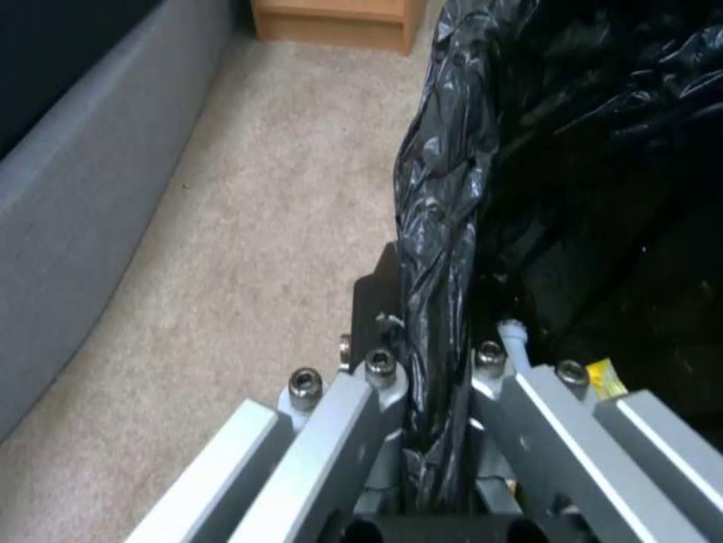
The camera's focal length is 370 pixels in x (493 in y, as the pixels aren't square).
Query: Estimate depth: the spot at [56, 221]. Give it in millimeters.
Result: 420 millimeters
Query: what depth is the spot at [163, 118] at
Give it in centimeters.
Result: 60.8 centimeters
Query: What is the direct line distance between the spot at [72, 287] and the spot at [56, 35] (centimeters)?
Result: 22.9 centimeters
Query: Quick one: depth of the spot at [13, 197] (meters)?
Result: 0.376 meters
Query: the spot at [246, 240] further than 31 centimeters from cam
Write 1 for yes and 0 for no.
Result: 1
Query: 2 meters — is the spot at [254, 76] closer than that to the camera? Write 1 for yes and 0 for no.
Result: 1
